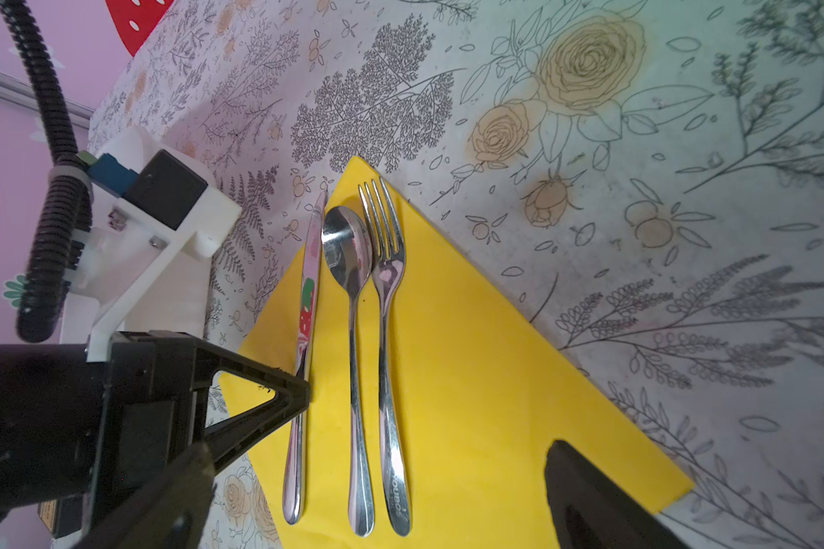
How far must the arm move sideways so the gripper is aligned with the yellow napkin seen at (505, 382)?
Right by 5.5 cm
What's the along-axis gap between the gripper tips and the yellow napkin seen at (505, 382)?
4.8 cm
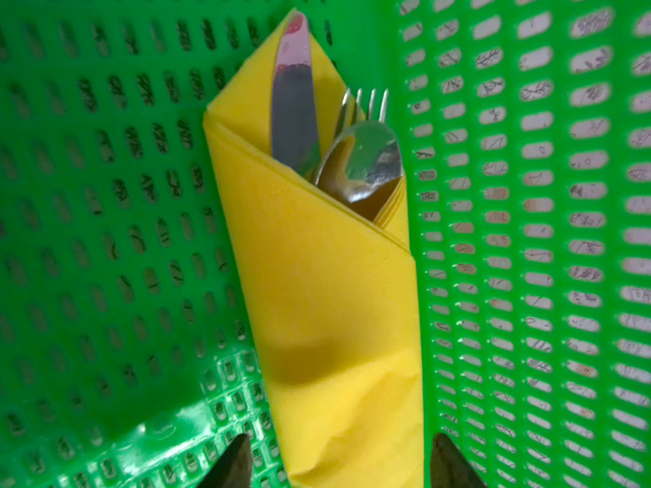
How far must the arm move sideways so the gripper is aligned with the paper napkin seen at (333, 308)?
Left by 0.2 cm
What's the along-axis gap between the gripper tips and the paper napkin seen at (333, 308)?
2.7 cm
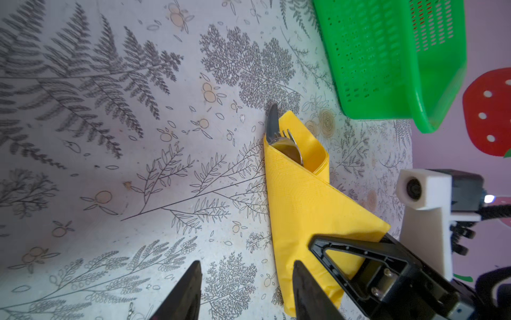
How far must the arm move sideways so the gripper is aligned with the utensils seen at (286, 144)?
Right by 4.1 cm
What's the along-axis gap between the gripper tips and the utensils seen at (286, 144)?
11.2 cm
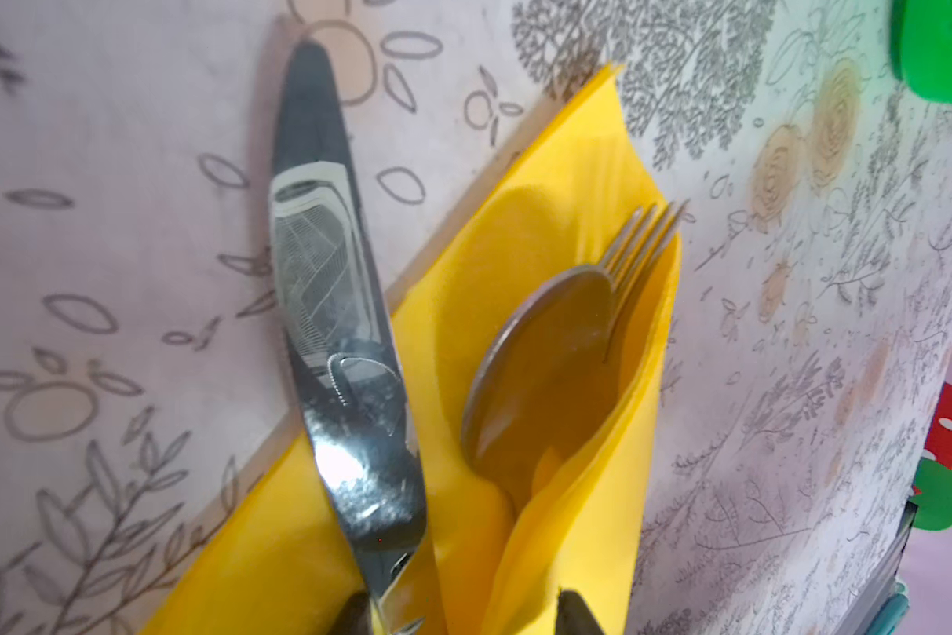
How far must the arm move sideways so the gripper is aligned with the fork?
Right by 3.9 cm
What's the along-axis gap between the gripper tips and the knife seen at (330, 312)?
0.8 cm
